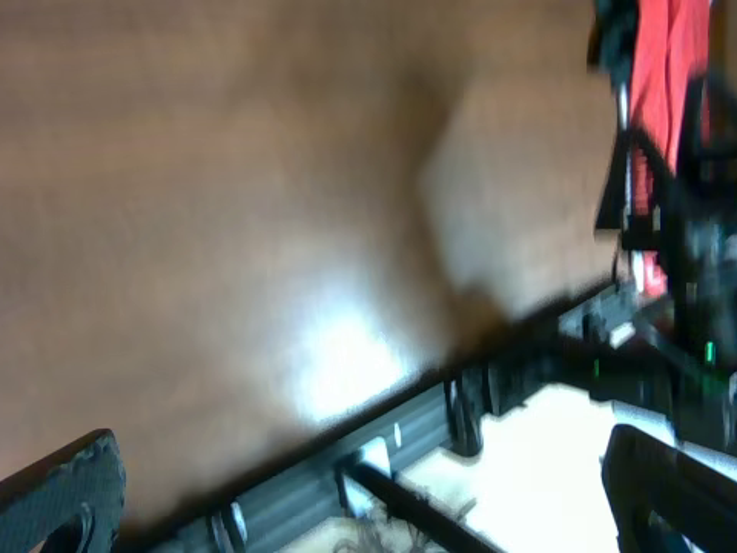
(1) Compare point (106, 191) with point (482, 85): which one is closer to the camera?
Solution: point (106, 191)
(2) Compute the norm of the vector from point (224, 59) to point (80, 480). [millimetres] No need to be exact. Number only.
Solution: 318
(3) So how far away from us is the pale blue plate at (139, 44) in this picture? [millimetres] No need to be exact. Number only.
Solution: pale blue plate not found
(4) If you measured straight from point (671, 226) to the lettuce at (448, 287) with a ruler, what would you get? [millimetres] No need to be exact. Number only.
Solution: can't see any lettuce
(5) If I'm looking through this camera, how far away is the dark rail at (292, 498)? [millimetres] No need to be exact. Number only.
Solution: 393
